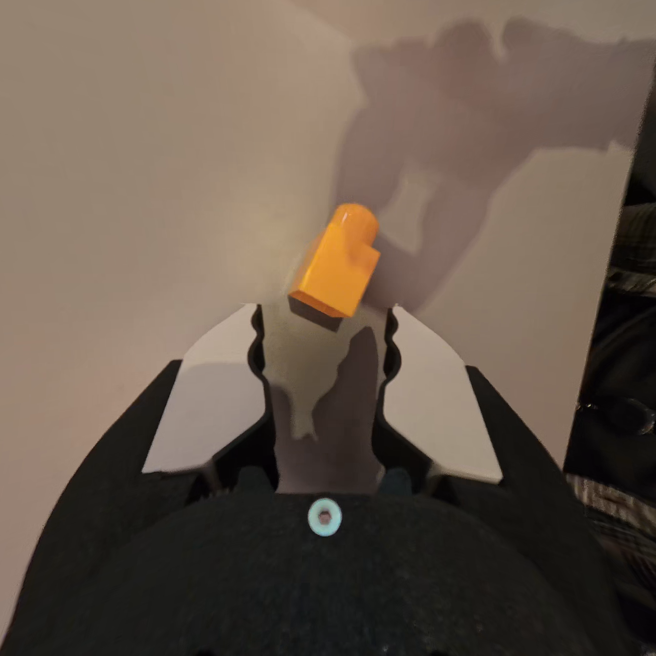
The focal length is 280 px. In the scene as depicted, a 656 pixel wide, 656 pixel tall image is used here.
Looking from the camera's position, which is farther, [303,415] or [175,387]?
[303,415]

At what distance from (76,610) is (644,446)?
0.355 m

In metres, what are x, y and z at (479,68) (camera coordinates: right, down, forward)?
(0.105, -0.180, 0.191)

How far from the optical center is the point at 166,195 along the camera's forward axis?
0.487ft

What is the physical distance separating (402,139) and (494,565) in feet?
0.693

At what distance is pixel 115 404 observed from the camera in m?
0.144

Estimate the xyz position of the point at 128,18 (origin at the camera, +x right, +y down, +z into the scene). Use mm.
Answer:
(-103, -160, 142)

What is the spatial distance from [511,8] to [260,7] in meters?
0.180

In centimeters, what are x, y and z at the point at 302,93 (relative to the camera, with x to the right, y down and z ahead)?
(-1.5, -14.0, 16.4)

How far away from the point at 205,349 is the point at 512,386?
0.693 ft

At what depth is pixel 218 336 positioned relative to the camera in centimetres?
10.1

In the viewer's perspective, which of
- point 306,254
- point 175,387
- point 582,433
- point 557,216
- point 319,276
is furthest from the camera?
point 582,433

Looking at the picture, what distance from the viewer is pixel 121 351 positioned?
14.5 centimetres

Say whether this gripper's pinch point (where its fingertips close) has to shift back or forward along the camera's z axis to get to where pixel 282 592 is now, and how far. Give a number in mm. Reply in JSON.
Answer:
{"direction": "back", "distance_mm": 103}

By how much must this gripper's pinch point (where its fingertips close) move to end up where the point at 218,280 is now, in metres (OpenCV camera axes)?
(-0.061, -0.017, 0.012)

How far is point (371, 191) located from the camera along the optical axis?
17.5cm

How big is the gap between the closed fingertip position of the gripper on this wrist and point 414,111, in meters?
0.149

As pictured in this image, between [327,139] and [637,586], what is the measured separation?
40.7cm

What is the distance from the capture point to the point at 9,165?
13.2 centimetres

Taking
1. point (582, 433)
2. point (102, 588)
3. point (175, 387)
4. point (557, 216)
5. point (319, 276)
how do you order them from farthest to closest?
1. point (582, 433)
2. point (557, 216)
3. point (319, 276)
4. point (175, 387)
5. point (102, 588)

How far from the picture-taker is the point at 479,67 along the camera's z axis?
0.191 metres

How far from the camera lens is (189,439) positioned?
6.6cm

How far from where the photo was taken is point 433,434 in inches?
2.69

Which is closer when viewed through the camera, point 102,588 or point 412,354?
point 102,588

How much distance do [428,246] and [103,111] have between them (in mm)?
196

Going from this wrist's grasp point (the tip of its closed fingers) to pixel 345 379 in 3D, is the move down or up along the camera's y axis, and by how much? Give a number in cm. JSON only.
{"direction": "down", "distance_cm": 4.2}
